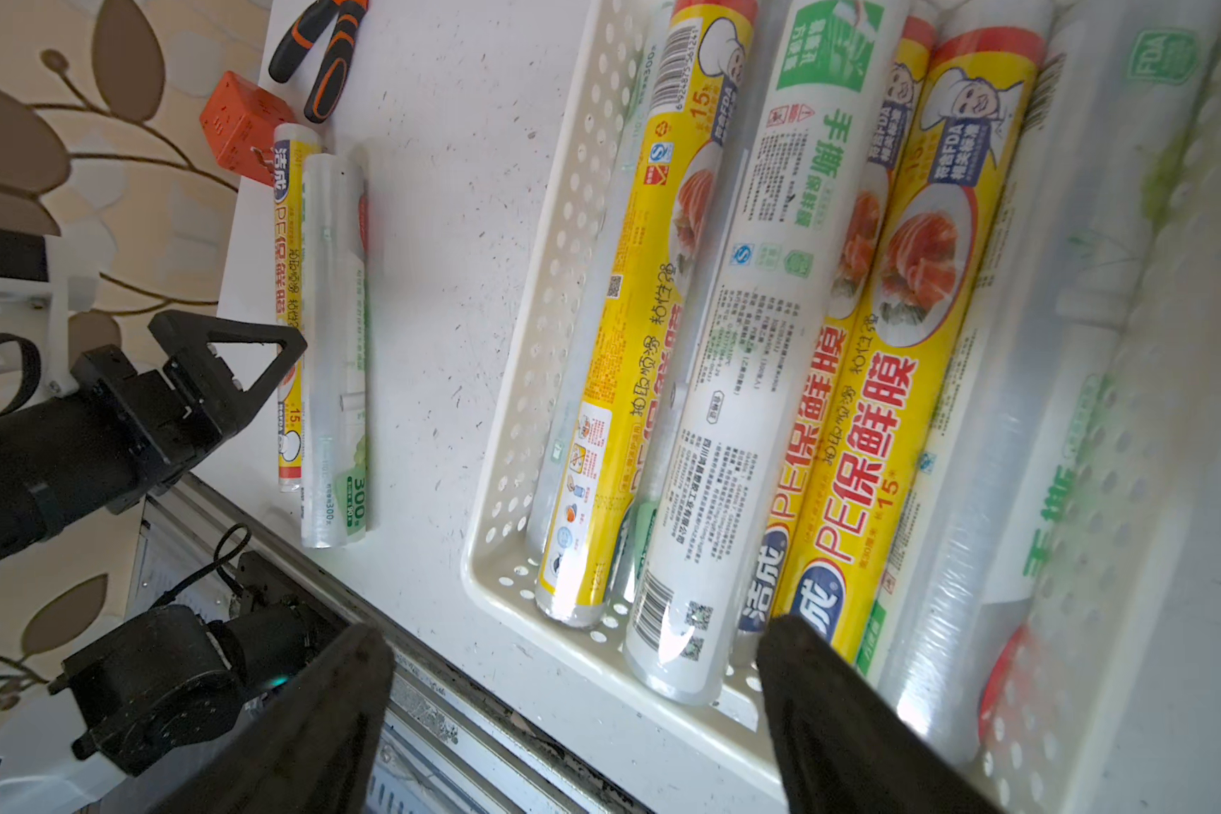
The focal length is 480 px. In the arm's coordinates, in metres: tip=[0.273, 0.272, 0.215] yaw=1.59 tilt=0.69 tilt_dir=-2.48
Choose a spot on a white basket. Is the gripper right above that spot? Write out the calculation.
White basket: at (1051, 780)
Spot straight below the gripper: (689, 529)
Gap right in the picture ≈ 0.119 m
Gap up in the picture ≈ -0.068 m
Picture right, in the arm's axes = (cos(yaw), sin(yaw)) = (cos(1.59), sin(1.59)) = (-0.019, 1.000)
Picture up, in the arm's axes = (-sin(yaw), cos(yaw)) = (-1.000, -0.019)
Move = gap right × picture right + gap up × picture up = 0.119 × (-0.019, 1.000) + (-0.068) × (-1.000, -0.019) = (0.066, 0.120) m
Goal = tip + move = (0.273, 0.272) + (0.066, 0.120) = (0.339, 0.392) m
Length of the move = √(0.066² + 0.120²) = 0.137 m
Lined up (within 0.02 m)? 0.137 ≥ 0.02, so no
